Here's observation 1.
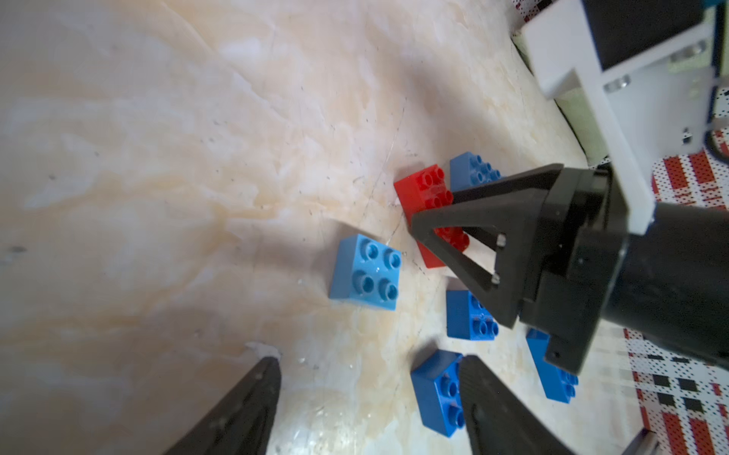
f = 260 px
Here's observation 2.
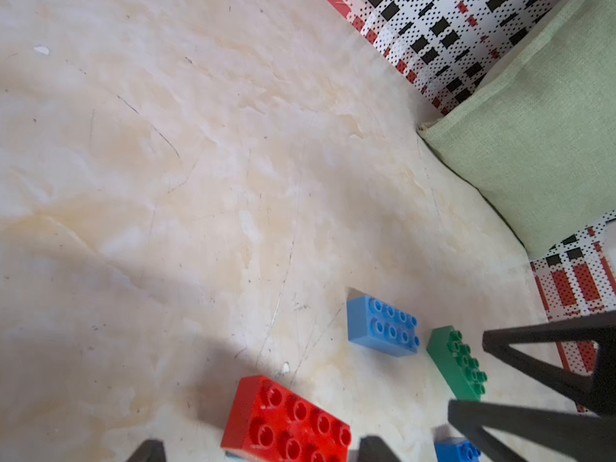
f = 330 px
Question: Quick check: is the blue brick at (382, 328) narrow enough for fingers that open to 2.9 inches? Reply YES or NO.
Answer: YES

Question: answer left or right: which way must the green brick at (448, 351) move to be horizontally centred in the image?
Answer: Left

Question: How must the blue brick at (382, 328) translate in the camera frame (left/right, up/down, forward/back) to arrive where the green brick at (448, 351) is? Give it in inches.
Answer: 3.3 inches right / 1.2 inches down / 2.3 inches forward

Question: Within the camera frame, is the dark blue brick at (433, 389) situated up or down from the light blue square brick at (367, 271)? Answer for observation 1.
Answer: Down

